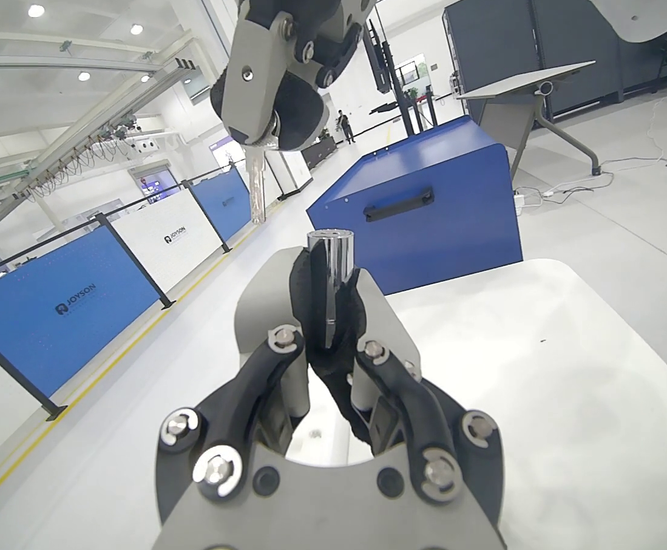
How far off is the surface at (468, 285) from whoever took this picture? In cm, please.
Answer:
55.3cm
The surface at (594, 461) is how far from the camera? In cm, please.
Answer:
24.6cm
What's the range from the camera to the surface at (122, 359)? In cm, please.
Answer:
258.6cm
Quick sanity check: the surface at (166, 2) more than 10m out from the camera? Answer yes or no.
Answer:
no
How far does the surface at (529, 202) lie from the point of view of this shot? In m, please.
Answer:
2.038m
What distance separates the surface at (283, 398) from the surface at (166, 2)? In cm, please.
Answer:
665.9cm
